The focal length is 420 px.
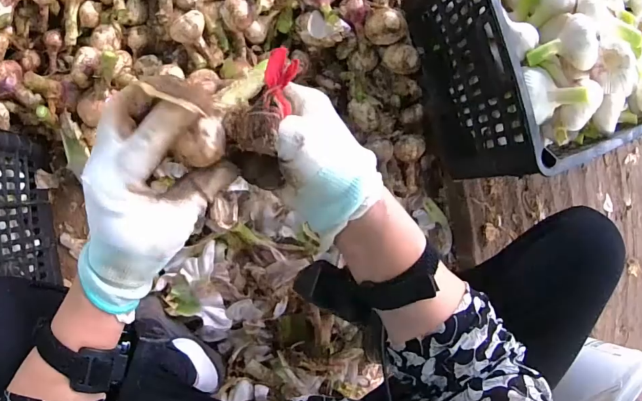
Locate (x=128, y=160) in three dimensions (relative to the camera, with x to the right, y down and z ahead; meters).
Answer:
(-0.107, -0.021, 0.216)

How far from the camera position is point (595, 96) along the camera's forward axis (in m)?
0.39

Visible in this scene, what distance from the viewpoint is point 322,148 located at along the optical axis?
0.25 meters

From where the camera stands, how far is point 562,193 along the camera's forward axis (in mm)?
667

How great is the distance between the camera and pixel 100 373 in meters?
0.24

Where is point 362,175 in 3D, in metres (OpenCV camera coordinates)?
(0.026, -0.015, 0.264)

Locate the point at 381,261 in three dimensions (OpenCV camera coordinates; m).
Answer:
(0.043, 0.042, 0.285)

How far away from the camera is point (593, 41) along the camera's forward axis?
366 millimetres

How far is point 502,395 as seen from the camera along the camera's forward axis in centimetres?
26.0

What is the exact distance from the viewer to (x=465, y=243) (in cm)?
66.1

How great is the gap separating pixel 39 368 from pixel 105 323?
6.5 centimetres

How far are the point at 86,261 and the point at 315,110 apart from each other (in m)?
0.18

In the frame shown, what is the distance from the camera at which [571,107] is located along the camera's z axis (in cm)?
40.5

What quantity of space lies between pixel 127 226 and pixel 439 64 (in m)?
0.51

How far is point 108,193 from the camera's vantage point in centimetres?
21.8

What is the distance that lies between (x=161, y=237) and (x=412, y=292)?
174 mm
